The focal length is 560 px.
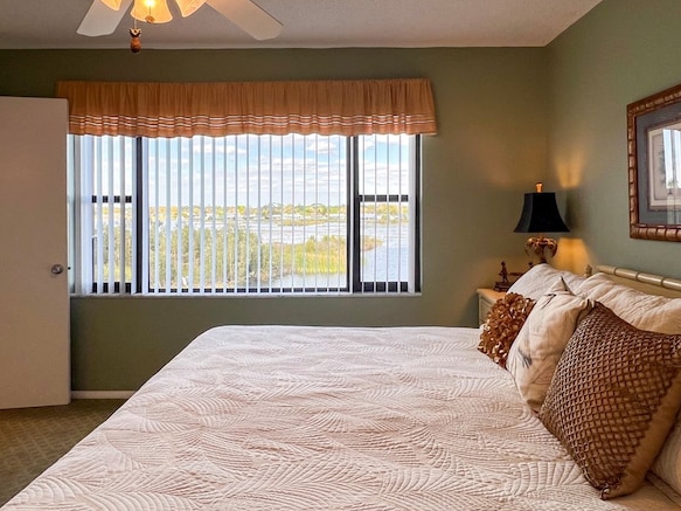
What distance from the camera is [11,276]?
3.60m

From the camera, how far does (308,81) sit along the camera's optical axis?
12.4ft

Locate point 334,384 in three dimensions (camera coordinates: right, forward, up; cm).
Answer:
(-2, 190, -44)

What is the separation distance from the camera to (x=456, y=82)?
151 inches

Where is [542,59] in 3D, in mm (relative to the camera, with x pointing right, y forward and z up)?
(1369, 3822, 1331)

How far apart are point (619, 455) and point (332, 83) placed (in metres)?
3.05

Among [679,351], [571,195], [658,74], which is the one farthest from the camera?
[571,195]

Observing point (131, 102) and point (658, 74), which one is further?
point (131, 102)

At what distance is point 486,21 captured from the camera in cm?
336

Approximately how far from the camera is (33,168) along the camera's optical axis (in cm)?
360

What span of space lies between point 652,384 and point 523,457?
1.12 ft

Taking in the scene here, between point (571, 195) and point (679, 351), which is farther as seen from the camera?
point (571, 195)

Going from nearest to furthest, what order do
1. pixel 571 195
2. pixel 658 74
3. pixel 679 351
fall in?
1. pixel 679 351
2. pixel 658 74
3. pixel 571 195

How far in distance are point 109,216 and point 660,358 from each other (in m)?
3.51

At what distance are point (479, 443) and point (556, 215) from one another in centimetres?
226

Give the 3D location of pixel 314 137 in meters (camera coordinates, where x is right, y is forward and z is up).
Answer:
(-0.18, 3.84, 0.81)

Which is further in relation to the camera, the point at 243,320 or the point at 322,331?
the point at 243,320

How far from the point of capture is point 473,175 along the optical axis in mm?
3859

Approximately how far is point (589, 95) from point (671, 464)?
2.48 meters

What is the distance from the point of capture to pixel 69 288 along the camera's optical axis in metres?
3.73

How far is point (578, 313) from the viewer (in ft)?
5.65

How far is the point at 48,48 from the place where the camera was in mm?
3767

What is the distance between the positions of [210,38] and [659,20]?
2537 millimetres
